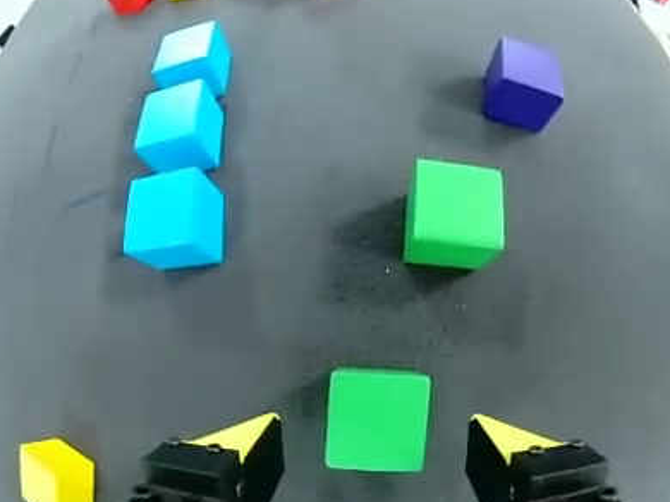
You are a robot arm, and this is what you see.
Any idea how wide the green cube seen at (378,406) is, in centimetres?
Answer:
The green cube seen at (378,406): about 2.9 centimetres.
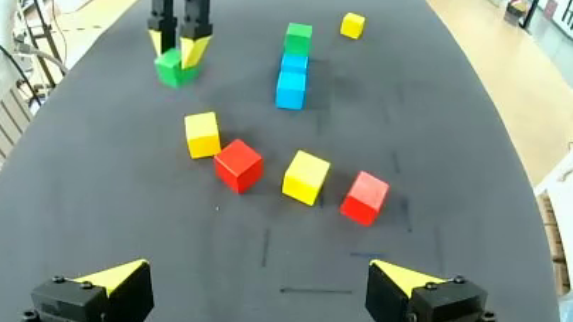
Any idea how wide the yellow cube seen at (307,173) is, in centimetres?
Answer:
The yellow cube seen at (307,173): about 3.0 centimetres.
